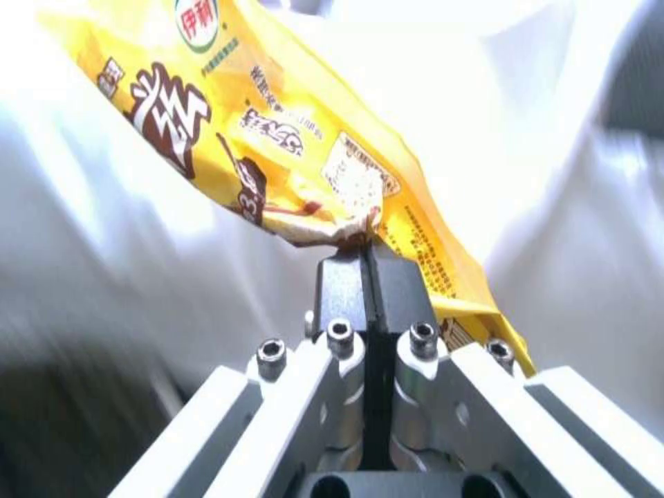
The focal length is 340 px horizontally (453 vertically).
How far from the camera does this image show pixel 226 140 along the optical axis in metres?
0.12

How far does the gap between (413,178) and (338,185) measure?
0.097 feet

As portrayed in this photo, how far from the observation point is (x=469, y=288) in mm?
131

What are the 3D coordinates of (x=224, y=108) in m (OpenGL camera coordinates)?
(-0.041, 0.039, -0.127)

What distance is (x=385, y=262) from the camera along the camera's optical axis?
116mm

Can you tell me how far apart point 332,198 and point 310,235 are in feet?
0.04

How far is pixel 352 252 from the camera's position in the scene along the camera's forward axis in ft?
0.41

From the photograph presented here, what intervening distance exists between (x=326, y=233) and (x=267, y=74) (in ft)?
0.17

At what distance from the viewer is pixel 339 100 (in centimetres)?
13.0

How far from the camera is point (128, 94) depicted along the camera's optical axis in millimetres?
119

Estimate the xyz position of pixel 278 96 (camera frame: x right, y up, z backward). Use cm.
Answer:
(-2.1, 4.4, -12.9)

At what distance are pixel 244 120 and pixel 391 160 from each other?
2.24 inches

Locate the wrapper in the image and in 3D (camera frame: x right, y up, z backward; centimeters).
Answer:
[277, 137], at (-2.1, 3.1, -12.7)

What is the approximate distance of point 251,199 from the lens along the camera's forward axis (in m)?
0.12

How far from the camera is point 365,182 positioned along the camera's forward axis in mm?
127
